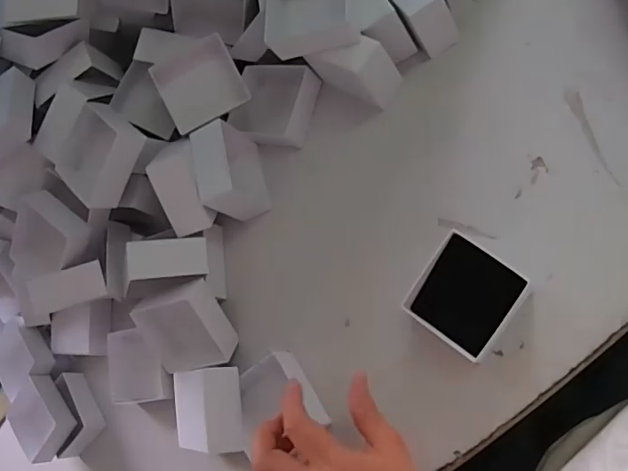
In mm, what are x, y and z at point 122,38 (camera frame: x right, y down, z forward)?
(-225, -234, 587)

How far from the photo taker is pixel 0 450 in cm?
67.5

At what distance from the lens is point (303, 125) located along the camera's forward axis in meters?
0.536

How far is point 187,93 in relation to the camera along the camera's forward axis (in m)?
0.515

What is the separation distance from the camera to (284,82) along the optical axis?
0.590 m

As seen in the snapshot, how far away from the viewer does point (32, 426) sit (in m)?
0.560

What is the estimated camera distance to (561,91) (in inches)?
17.73

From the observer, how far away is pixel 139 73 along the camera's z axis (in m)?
0.544

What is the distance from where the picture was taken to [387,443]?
15.03 inches

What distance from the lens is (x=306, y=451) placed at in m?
0.367
